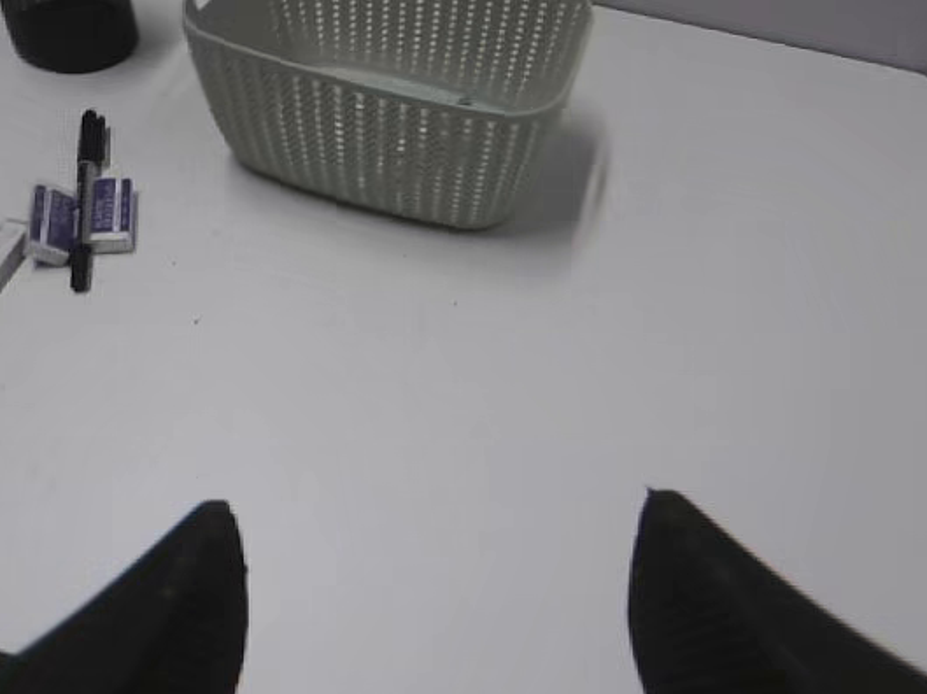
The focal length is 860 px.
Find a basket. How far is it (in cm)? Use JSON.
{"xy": [403, 106], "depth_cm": 41.3}
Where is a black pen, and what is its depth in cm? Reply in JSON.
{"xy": [91, 132], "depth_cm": 49.3}
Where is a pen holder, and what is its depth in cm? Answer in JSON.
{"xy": [60, 32], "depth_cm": 51.9}
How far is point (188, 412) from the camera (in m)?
0.396
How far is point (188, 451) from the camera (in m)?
0.384
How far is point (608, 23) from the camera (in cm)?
63.7
